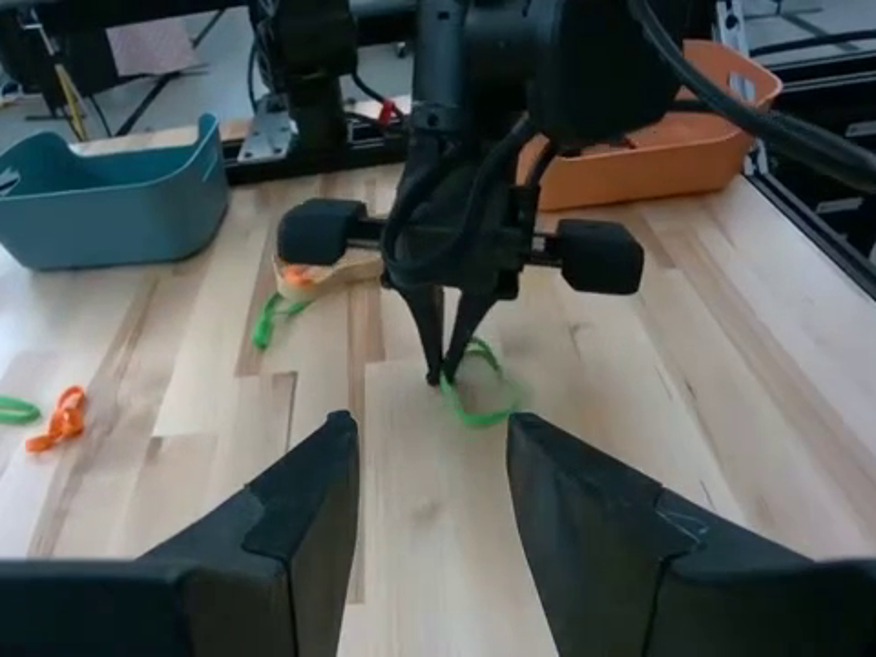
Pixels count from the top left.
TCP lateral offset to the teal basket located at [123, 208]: Left: 0.212 m.
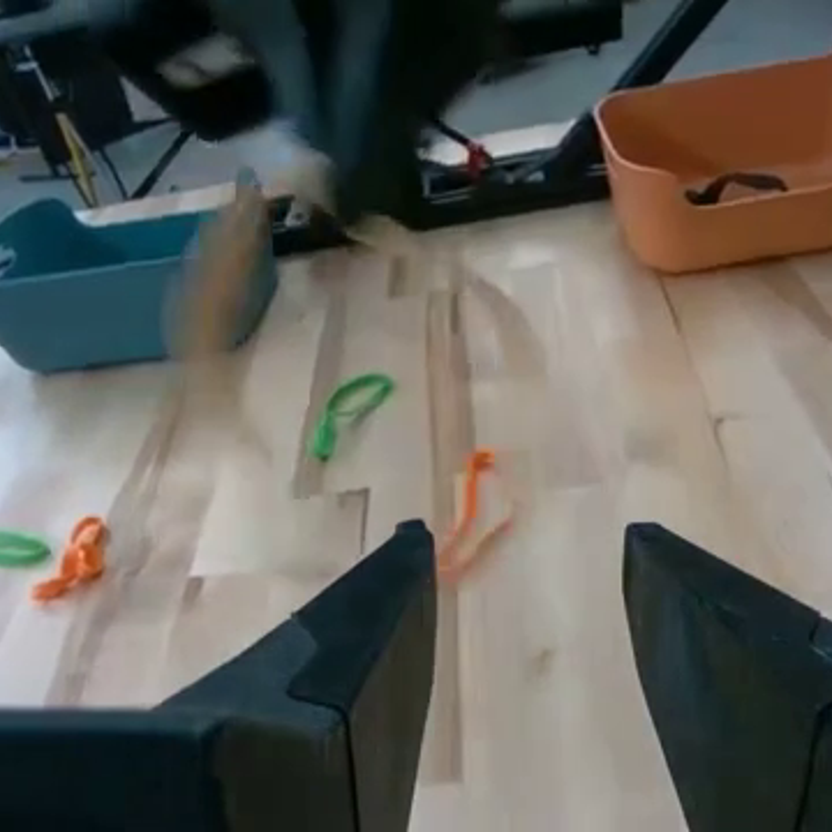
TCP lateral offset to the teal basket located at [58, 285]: Left: 0.262 m.
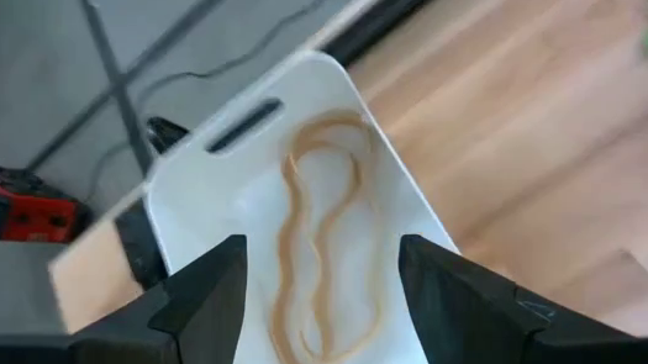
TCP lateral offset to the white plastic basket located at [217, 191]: Left: 0.058 m.
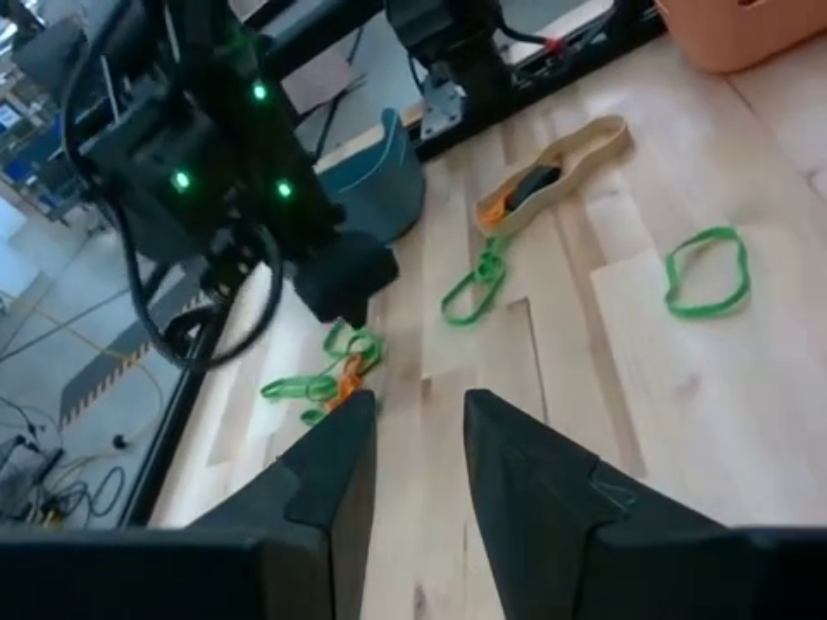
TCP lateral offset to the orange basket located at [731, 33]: Right: 0.251 m.
